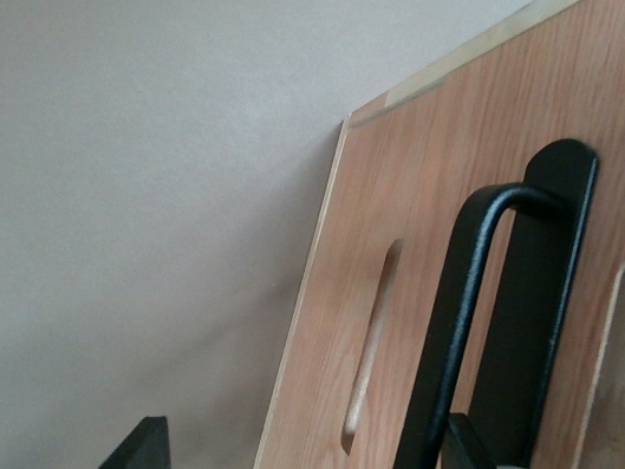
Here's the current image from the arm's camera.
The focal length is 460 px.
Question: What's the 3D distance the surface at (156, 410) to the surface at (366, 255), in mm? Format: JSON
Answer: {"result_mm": 206}

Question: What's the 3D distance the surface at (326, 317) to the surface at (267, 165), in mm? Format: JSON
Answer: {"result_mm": 134}

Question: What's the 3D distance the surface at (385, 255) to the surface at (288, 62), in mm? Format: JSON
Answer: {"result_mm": 202}

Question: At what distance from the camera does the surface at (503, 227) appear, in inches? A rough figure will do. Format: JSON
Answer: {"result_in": 7}

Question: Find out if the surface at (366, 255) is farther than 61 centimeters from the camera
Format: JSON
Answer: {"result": false}

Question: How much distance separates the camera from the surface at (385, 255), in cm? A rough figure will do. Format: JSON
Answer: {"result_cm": 26}

